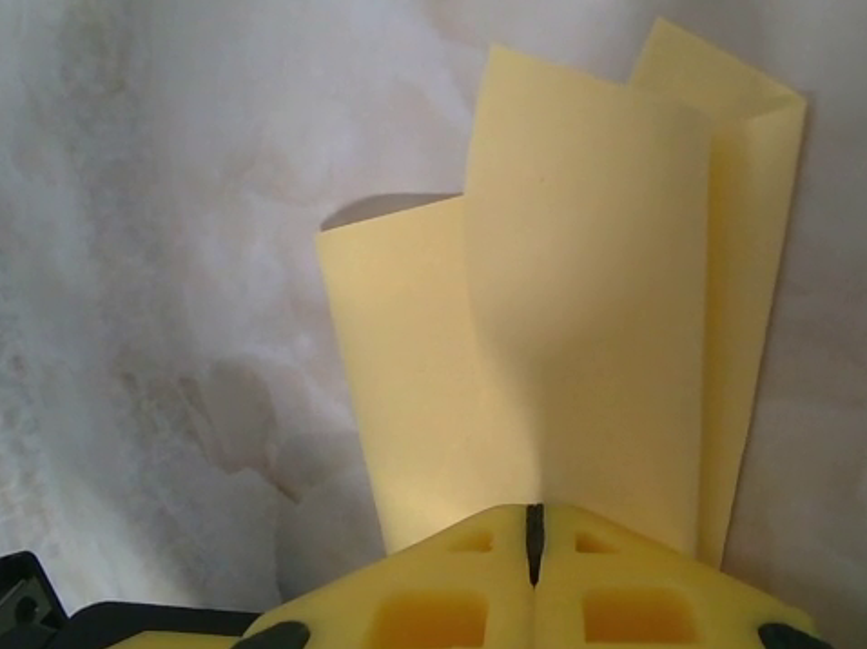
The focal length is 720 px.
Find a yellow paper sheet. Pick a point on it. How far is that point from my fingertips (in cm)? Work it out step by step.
Where the fingertips would meet: pixel (538, 545), depth ~ 9.3 cm
Yellow paper sheet: pixel (519, 318), depth ~ 8.6 cm
Forward = object depth - fingertip depth = 8.6 - 9.3 = -0.7 cm
Right of the fingertips ~ -0.2 cm
Down from the fingertips ~ -3.0 cm
Straight-line distance = sqrt(forward**2 + right**2 + down**2) = sqrt((-0.7)**2 + (-0.2)**2 + (-3.0)**2) = 3.1 cm
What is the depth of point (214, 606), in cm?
17.5
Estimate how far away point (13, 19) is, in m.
0.187
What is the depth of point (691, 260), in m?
0.073
